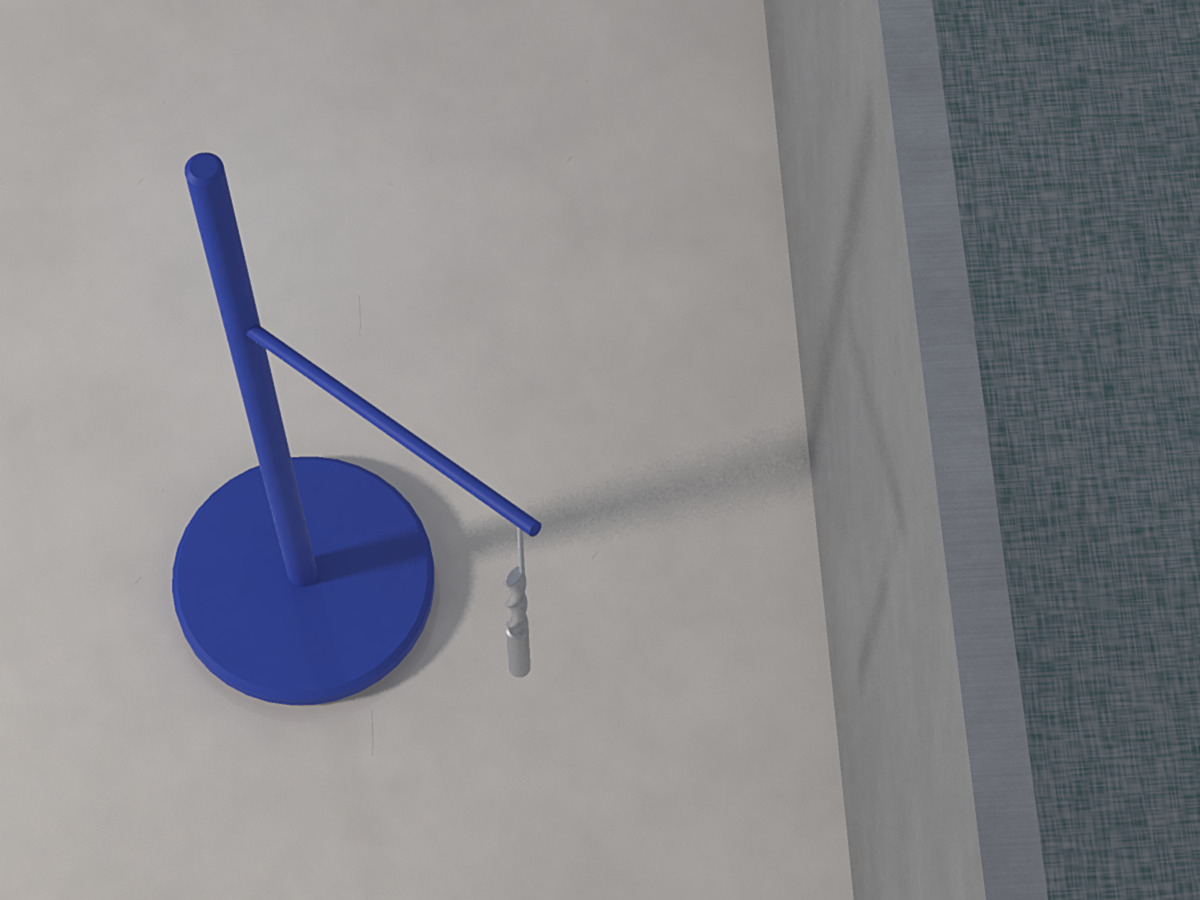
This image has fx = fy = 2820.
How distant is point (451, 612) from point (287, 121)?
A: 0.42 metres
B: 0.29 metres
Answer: B
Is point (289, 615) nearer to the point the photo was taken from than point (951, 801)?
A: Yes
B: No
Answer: B
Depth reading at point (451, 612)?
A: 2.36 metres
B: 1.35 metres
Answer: B
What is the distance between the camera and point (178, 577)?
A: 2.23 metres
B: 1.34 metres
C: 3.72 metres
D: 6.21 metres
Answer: B
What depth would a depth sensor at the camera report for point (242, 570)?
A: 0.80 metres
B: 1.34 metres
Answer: B
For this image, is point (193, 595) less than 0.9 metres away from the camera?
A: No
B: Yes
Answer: A
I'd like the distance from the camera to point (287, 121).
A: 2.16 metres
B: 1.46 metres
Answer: B
